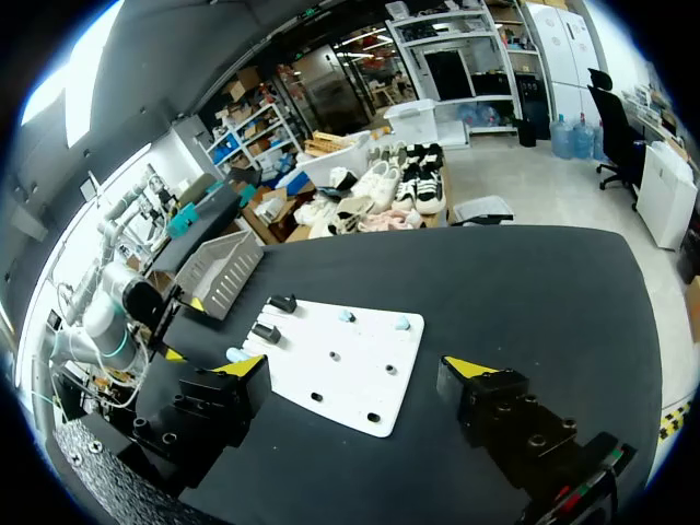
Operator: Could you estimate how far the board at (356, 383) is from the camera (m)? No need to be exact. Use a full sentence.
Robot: The board at (356, 383) has a depth from the camera of 0.26 meters.
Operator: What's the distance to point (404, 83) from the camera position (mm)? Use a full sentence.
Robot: The distance between the lens and point (404, 83) is 3324 millimeters.
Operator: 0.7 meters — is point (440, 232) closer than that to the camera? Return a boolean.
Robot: True
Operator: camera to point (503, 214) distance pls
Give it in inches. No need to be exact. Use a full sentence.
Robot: The distance between the lens and point (503, 214) is 46 inches.
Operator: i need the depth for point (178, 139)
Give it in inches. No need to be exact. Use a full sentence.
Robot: Looking through the camera, point (178, 139) is about 127 inches away.
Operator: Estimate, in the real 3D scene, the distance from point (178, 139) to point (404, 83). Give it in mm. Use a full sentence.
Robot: Going straight from point (178, 139) to point (404, 83) covers 4836 millimeters.
